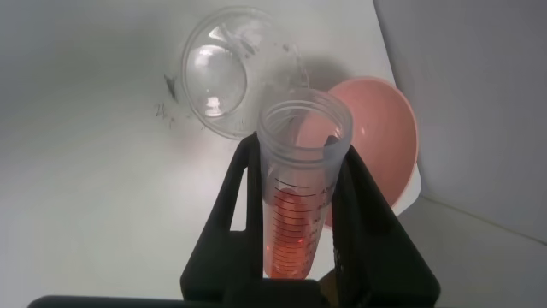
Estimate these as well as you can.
Which sits in front relative to the camera, pixel (202, 244) or pixel (25, 269)? Answer: pixel (202, 244)
Need the closer of pixel (420, 198) and pixel (392, 189) to the camera. Answer: pixel (392, 189)
Which object has the greater depth, pixel (438, 114) or pixel (129, 251)? Answer: pixel (438, 114)
